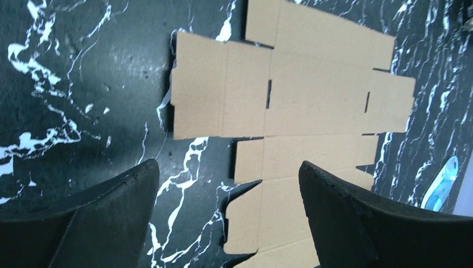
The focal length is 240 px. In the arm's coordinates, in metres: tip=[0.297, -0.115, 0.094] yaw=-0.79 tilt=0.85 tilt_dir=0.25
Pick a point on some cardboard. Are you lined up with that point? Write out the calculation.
Cardboard: at (301, 94)
Going straight down, the gripper lands at: (184, 142)
Gap right in the image ≈ 0.139 m
Gap up in the image ≈ 0.042 m
Image right, in the arm's axes = (cos(yaw), sin(yaw)) = (cos(-0.79), sin(-0.79)) = (0.704, -0.710)
Image up, in the arm's axes = (-sin(yaw), cos(yaw)) = (0.710, 0.704)
Move = gap right * image right + gap up * image up = 0.139 * (0.704, -0.710) + 0.042 * (0.710, 0.704) = (0.128, -0.069) m
Goal = tip + move = (0.297, -0.115) + (0.128, -0.069) = (0.425, -0.184) m
Length of the move = sqrt(0.128^2 + (-0.069)^2) = 0.145 m
Lined up (within 0.02 m)? 0.145 >= 0.02, so no
